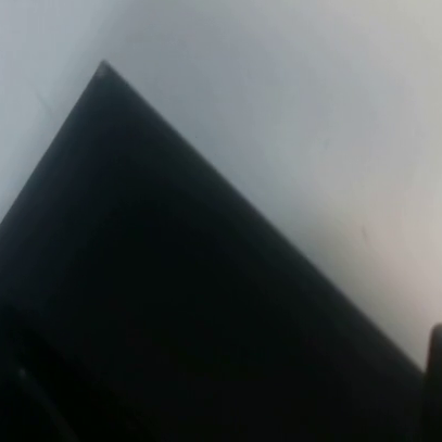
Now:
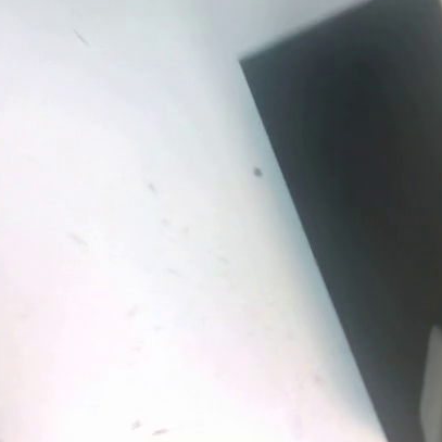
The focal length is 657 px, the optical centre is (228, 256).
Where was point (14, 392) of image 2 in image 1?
out of view
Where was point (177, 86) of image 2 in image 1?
out of view
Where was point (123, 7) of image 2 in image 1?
out of view
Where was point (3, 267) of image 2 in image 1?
out of view
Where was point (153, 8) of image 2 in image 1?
out of view
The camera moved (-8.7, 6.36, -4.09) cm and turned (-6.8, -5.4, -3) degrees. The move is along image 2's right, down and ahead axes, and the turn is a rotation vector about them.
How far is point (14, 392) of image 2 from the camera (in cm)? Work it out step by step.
Match in image 1: out of view, so can't triangulate
Estimated depth ≈ 31.5 cm
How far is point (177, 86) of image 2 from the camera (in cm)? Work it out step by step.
Match in image 1: out of view, so can't triangulate
Estimated depth ≈ 28.6 cm
